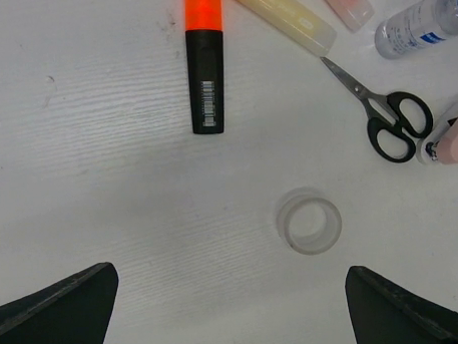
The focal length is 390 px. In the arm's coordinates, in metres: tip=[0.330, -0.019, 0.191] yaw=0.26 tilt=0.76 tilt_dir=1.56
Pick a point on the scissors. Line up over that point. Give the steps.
Scissors: pixel (391, 102)
Spot straight below the gripper: (186, 217)
Error right in the picture ≈ 0.173 m
Error up in the picture ≈ 0.094 m
Picture right, in the arm's axes = (cos(yaw), sin(yaw)) = (cos(0.26), sin(0.26)) = (0.966, 0.257)
Picture up, in the arm's axes = (-sin(yaw), cos(yaw)) = (-0.257, 0.966)
Move = error right × picture right + error up × picture up = 0.173 × (0.966, 0.257) + 0.094 × (-0.257, 0.966) = (0.143, 0.135) m
Target = tip + move = (0.330, -0.019) + (0.143, 0.135) = (0.473, 0.116) m
Distance to move = √(0.143² + 0.135²) = 0.197 m
Lined up before moving (within 0.02 m)? 0.197 ≥ 0.02, so no
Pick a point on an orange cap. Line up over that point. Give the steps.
Orange cap: pixel (203, 12)
Spot straight below the gripper: (186, 217)
Error right in the picture ≈ 0.012 m
Error up in the picture ≈ 0.148 m
Picture right, in the arm's axes = (cos(yaw), sin(yaw)) = (cos(0.26), sin(0.26)) = (0.966, 0.257)
Picture up, in the arm's axes = (-sin(yaw), cos(yaw)) = (-0.257, 0.966)
Move = error right × picture right + error up × picture up = 0.012 × (0.966, 0.257) + 0.148 × (-0.257, 0.966) = (-0.026, 0.146) m
Target = tip + move = (0.330, -0.019) + (-0.026, 0.146) = (0.304, 0.127) m
Distance to move = √((-0.026)² + 0.146²) = 0.148 m
Lined up before moving (within 0.02 m)? 0.148 ≥ 0.02, so no
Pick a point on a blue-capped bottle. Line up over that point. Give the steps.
Blue-capped bottle: pixel (455, 9)
Spot straight below the gripper: (186, 217)
Error right in the picture ≈ 0.159 m
Error up in the picture ≈ 0.137 m
Picture right, in the arm's axes = (cos(yaw), sin(yaw)) = (cos(0.26), sin(0.26)) = (0.966, 0.257)
Picture up, in the arm's axes = (-sin(yaw), cos(yaw)) = (-0.257, 0.966)
Move = error right × picture right + error up × picture up = 0.159 × (0.966, 0.257) + 0.137 × (-0.257, 0.966) = (0.118, 0.173) m
Target = tip + move = (0.330, -0.019) + (0.118, 0.173) = (0.448, 0.154) m
Distance to move = √(0.118² + 0.173²) = 0.209 m
Lined up before moving (within 0.02 m)? 0.209 ≥ 0.02, so no
